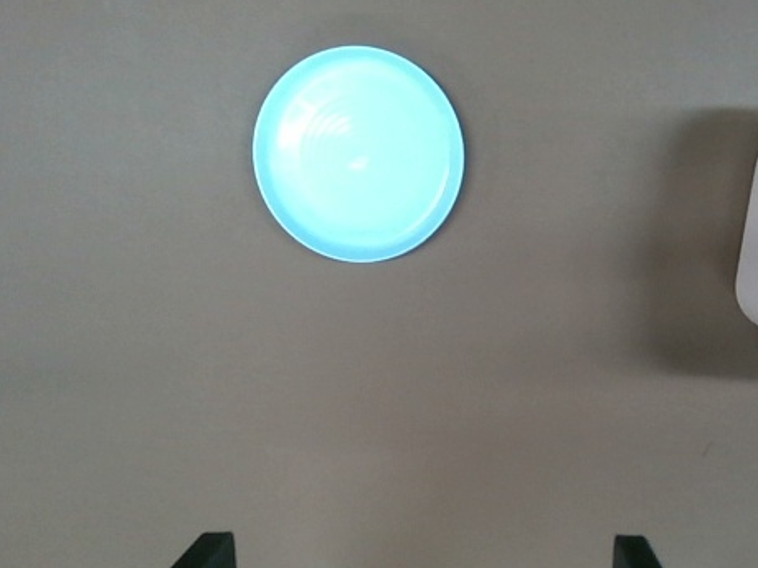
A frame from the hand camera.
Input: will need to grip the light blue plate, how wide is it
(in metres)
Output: Approx. 0.187 m.
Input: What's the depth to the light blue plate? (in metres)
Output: Approx. 0.575 m.
